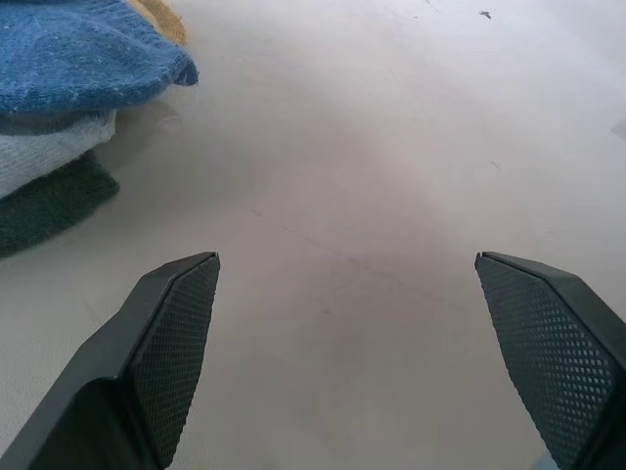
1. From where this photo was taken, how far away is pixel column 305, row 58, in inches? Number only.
7.7
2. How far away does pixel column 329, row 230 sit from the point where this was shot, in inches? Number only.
5.7
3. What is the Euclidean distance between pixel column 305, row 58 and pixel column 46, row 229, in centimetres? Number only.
14.2
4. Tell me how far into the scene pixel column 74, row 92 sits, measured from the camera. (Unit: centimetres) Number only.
10.8
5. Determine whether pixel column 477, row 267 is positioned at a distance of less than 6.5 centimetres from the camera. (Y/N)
N
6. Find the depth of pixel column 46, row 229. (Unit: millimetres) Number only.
119
